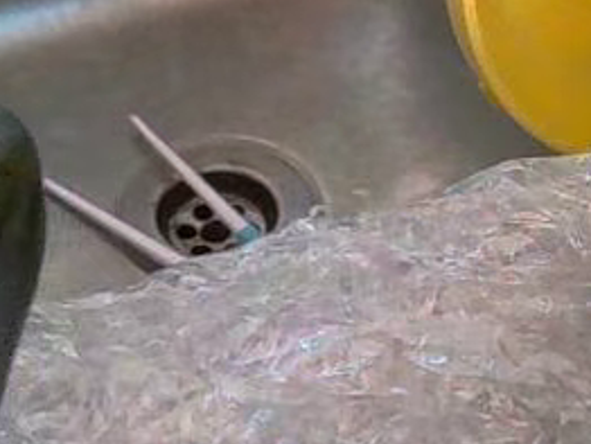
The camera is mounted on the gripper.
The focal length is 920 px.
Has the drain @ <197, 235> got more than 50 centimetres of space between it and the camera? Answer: no
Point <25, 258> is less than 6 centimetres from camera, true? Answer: no
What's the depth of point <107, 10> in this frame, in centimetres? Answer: 43.7
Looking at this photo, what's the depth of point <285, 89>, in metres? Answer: 0.425
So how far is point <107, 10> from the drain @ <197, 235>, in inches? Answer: 5.5
